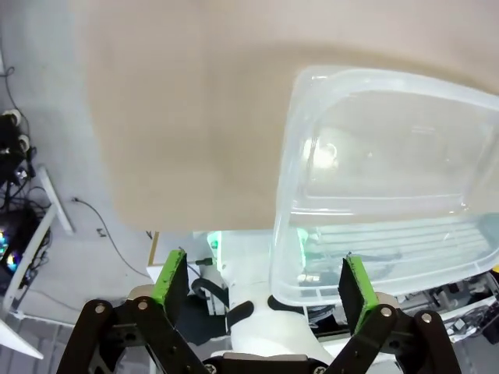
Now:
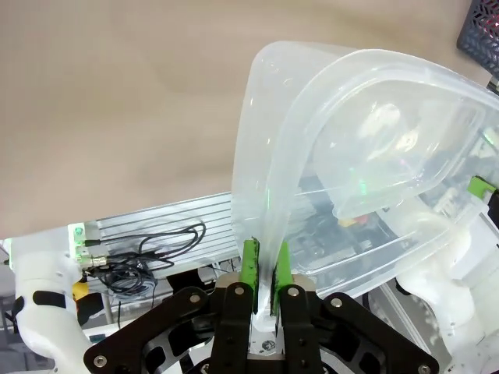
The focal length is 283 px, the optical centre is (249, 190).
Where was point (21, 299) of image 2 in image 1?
[248, 304]
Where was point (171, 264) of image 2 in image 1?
hidden
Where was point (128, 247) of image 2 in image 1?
[325, 267]
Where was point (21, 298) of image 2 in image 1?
[248, 303]
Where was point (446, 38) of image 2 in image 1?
out of view
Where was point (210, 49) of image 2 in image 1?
out of view
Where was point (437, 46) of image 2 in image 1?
out of view
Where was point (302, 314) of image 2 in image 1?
on the gripper
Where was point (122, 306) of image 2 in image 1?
hidden
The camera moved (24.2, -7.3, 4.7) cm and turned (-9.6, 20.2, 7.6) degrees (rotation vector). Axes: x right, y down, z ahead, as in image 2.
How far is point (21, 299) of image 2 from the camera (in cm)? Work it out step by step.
Same point in image 1: (248, 304)
Lens distortion: too large to triangulate
Depth: about 31.3 cm
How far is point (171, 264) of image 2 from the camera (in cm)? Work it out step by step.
Same point in image 1: hidden, so can't triangulate
Depth: about 72.5 cm
